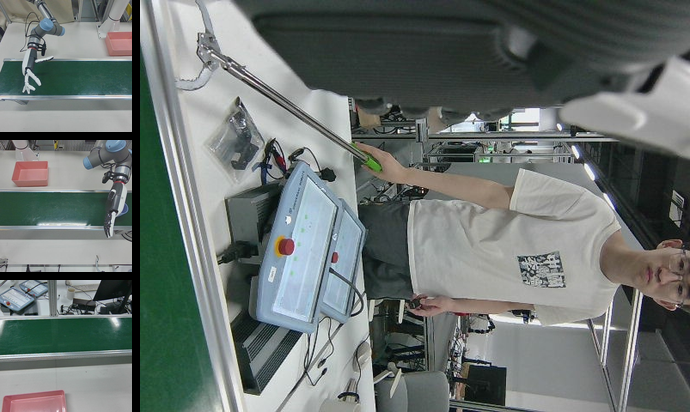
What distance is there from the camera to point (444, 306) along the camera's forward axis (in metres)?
1.256

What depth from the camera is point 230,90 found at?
0.684m

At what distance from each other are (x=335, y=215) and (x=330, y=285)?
169 millimetres

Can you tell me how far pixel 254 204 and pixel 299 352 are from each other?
1.396 ft

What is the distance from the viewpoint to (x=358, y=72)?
92 millimetres

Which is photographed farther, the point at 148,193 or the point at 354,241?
the point at 354,241

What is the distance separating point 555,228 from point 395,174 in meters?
0.460

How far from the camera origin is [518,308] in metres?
1.245

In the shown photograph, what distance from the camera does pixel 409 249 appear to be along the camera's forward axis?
122.1 cm

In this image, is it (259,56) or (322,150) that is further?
(322,150)

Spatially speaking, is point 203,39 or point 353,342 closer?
point 203,39

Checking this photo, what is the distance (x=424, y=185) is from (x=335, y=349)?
52.4 cm

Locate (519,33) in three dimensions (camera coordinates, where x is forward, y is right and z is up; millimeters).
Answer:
(75, 20, 32)

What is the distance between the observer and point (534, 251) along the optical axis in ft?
3.617

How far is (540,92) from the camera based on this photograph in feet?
0.292

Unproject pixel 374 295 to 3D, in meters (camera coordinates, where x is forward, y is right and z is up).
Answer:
(1.334, -0.142, -0.307)

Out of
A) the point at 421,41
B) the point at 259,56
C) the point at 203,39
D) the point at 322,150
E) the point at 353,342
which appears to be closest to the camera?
the point at 421,41

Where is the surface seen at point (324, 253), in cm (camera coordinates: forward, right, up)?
(85.2, -19.7, -10.6)

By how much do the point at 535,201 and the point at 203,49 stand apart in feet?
2.798

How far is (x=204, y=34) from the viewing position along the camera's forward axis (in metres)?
0.544

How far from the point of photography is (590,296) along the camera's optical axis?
1103 mm

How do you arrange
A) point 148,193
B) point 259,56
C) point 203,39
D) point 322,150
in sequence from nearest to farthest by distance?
1. point 148,193
2. point 203,39
3. point 259,56
4. point 322,150

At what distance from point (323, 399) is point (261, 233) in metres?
0.580
